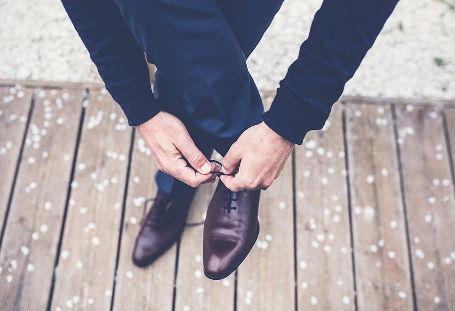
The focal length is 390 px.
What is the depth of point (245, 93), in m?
0.67
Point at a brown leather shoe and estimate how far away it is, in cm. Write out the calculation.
Position in the image: (229, 230)
Edges: (216, 278), (240, 191)
Apparent span = sqrt((240 - 216)^2 + (278 - 191)^2) = 90 px
Physical span ≈ 17.9 cm
Depth = focal length * physical span / apparent span = 390 * 17.9 / 90 = 77.6 cm
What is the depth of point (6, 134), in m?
1.01
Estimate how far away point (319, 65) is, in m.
0.58
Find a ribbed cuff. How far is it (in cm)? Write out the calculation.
Position in the image: (292, 118)
Edges: (266, 111), (322, 127)
Apparent span = sqrt((322 - 266)^2 + (127 - 111)^2) = 58 px
Physical span ≈ 9.0 cm
Depth = focal length * physical span / apparent span = 390 * 9.0 / 58 = 60.5 cm
